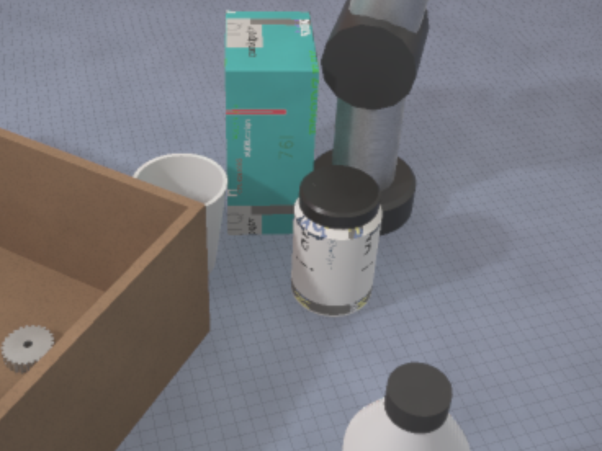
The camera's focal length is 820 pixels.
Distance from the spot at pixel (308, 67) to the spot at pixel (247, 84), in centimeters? 4.5 cm
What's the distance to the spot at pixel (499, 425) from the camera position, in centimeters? 55.4 cm
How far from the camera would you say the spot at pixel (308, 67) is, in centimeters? 58.4 cm
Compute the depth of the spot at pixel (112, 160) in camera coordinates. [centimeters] 75.1 cm
